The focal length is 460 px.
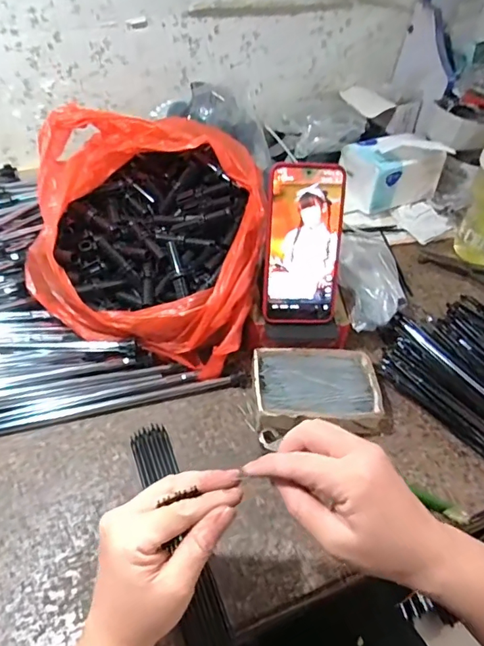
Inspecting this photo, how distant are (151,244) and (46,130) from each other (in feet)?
0.512

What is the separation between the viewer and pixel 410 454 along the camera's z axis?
0.477 m

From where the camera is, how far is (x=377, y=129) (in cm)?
80.9

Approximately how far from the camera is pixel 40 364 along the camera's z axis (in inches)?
19.40

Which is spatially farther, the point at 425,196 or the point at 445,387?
the point at 425,196

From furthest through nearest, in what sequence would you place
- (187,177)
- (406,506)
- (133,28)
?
1. (133,28)
2. (187,177)
3. (406,506)

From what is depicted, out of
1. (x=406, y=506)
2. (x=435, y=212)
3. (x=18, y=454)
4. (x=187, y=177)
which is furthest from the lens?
(x=435, y=212)

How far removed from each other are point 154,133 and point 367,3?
1.590 ft

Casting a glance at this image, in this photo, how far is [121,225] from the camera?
53.5 centimetres

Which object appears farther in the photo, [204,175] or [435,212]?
[435,212]

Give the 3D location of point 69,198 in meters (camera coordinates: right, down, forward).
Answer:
(-0.186, -0.134, 0.498)

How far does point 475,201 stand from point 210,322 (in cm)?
45.7

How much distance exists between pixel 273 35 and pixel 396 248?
38.5cm

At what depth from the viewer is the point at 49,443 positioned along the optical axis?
0.451 m

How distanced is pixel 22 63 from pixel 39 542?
58.2 centimetres

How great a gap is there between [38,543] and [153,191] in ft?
1.322

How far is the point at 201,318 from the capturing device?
18.86 inches

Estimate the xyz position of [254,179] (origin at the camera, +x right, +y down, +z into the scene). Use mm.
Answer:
(15, -168, 540)

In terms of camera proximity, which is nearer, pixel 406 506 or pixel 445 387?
pixel 406 506

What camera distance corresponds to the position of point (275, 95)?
0.789 metres

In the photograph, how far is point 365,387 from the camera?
50.4 centimetres

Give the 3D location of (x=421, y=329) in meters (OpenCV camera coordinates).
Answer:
(0.220, 0.008, 0.568)

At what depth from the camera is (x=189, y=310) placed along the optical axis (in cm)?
47.6
